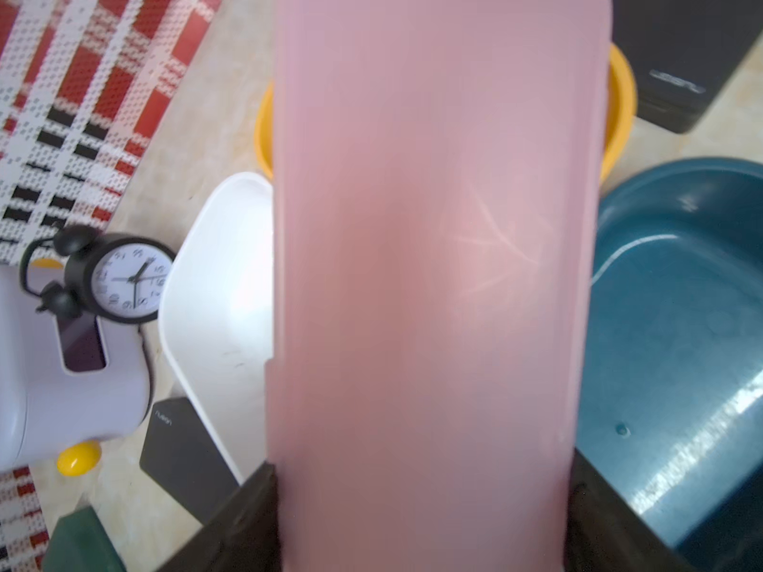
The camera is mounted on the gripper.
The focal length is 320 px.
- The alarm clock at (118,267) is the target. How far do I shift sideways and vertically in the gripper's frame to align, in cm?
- Move the gripper 29.8 cm to the left and 4.2 cm down.
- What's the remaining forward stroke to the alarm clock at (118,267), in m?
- 0.226 m from the fingertips.
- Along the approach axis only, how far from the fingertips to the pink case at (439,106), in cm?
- About 1.3 cm.
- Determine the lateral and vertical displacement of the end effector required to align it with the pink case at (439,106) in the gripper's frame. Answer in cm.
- The alignment correction needed for the pink case at (439,106) in the tool frame is 0.4 cm to the right and 8.8 cm up.
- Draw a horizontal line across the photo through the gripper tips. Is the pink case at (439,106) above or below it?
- In the photo, the pink case at (439,106) is above the gripper tips.
